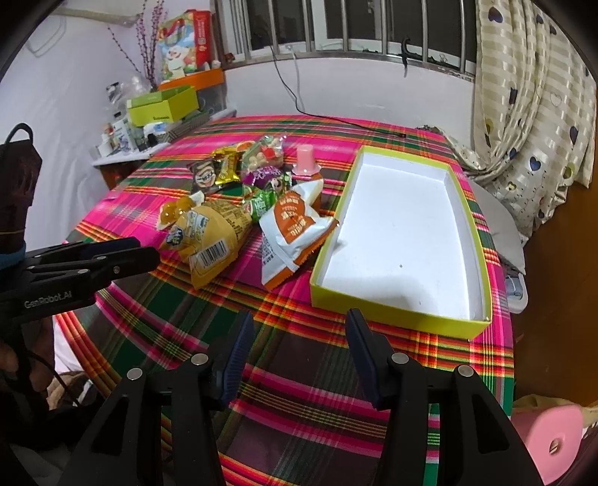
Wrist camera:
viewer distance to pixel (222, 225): 20.5 cm
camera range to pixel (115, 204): 36.5 cm
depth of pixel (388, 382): 6.6 cm
